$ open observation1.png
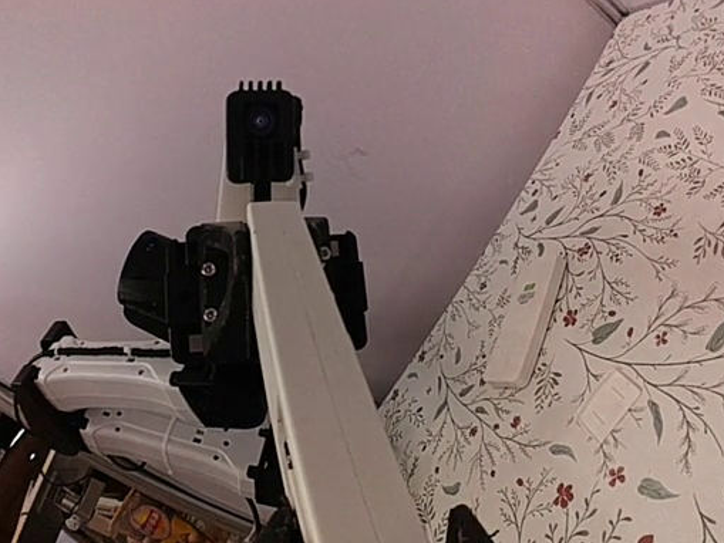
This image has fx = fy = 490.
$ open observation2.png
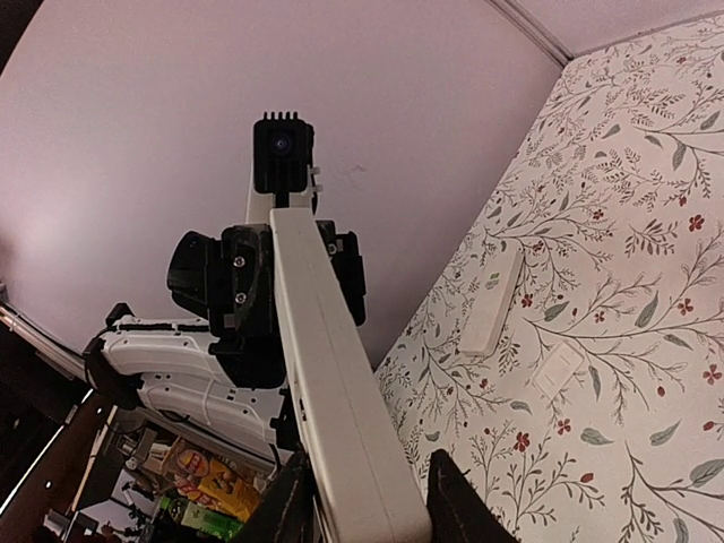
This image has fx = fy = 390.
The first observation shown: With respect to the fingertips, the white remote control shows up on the right side of the frame.
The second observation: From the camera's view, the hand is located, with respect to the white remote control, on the left.
